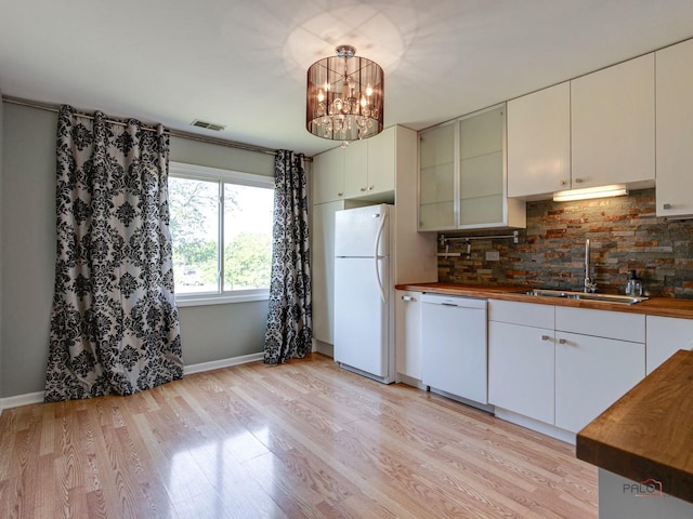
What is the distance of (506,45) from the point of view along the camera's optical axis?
2152 mm

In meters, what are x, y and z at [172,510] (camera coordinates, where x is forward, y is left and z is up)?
(1.73, 0.80, -1.16)

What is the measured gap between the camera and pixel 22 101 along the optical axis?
9.55 feet

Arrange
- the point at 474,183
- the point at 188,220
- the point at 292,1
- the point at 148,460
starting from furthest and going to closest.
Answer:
the point at 188,220 > the point at 474,183 > the point at 148,460 > the point at 292,1

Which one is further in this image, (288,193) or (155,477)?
(288,193)

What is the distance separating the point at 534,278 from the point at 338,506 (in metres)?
2.27

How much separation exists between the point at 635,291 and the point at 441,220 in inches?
59.7

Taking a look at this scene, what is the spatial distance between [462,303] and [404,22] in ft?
6.23

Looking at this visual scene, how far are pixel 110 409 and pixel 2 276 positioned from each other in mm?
1305

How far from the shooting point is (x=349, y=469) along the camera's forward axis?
205 cm

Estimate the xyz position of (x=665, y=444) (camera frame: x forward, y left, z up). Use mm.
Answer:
(598, -507, -295)

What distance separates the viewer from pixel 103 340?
311 centimetres

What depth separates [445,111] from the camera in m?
3.14

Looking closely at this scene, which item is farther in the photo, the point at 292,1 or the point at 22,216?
the point at 22,216

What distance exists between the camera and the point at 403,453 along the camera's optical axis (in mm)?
2217

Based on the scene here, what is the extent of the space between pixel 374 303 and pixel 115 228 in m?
2.35

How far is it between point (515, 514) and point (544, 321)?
1152mm

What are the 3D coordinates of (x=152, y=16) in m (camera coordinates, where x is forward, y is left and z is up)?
(1.91, 0.99, 1.24)

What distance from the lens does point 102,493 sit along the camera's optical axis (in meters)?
1.86

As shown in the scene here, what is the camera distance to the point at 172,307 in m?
3.50

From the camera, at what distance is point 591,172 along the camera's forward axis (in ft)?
8.00

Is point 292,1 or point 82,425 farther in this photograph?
point 82,425

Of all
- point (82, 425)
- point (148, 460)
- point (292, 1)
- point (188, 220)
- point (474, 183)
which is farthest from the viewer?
point (188, 220)
